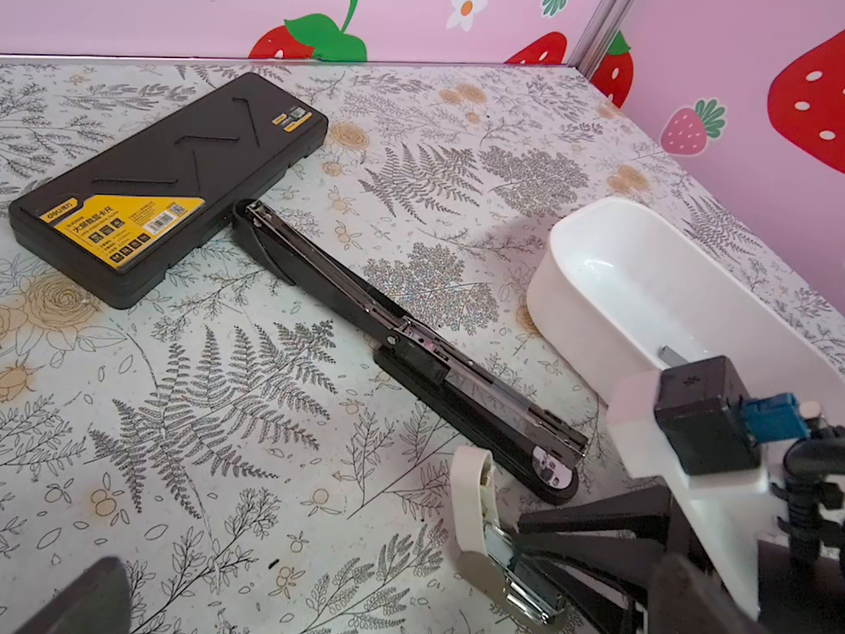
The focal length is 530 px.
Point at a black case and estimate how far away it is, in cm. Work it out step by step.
Location: (218, 151)
Edge pixels: (52, 264), (321, 114)
Size in pixels = √((321 − 52)² + (264 − 114)²) = 308 px
True size ≈ 24.3 cm
Depth = focal length × true size ÷ size in pixels = 530 × 24.3 ÷ 308 = 41.8 cm
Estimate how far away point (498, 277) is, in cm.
46.4
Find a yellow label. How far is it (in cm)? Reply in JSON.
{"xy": [116, 224], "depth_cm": 33.7}
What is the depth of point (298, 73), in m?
0.564
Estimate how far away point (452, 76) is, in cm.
67.3
